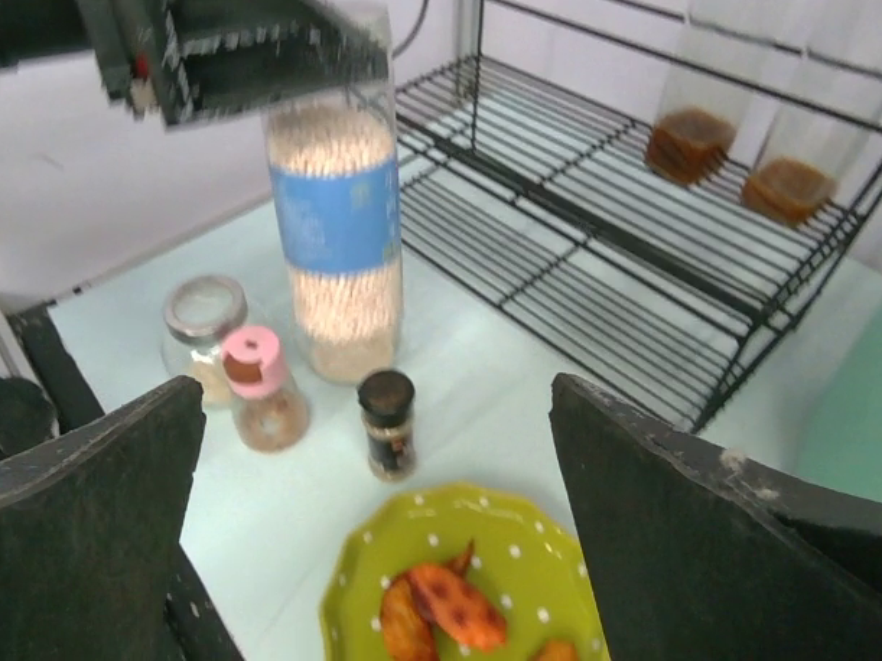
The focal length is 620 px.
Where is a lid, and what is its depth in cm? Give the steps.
Pixel: (204, 308)
Endpoints: (165, 311), (247, 311)
Apparent span = 247 - 165 = 82 px
True span: about 6.9 cm
Distance from the camera = focal length * true span / apparent span = 620 * 6.9 / 82 = 52.2 cm
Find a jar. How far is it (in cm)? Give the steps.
Pixel: (267, 404)
Endpoints: (236, 397), (292, 378)
Apparent span = sqrt((292 - 236)^2 + (397 - 378)^2) = 59 px
True span: about 4.6 cm
Distance from the camera = focal length * true span / apparent span = 620 * 4.6 / 59 = 48.3 cm
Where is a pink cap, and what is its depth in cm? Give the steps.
Pixel: (256, 364)
Endpoints: (243, 326), (264, 395)
Apparent span = sqrt((264 - 243)^2 + (395 - 326)^2) = 72 px
True span: about 5.6 cm
Distance from the camera = focal length * true span / apparent span = 620 * 5.6 / 72 = 48.2 cm
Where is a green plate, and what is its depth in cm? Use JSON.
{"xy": [527, 567], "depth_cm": 44.8}
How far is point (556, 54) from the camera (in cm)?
83.2
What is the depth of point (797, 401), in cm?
53.7
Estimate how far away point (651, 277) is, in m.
0.65
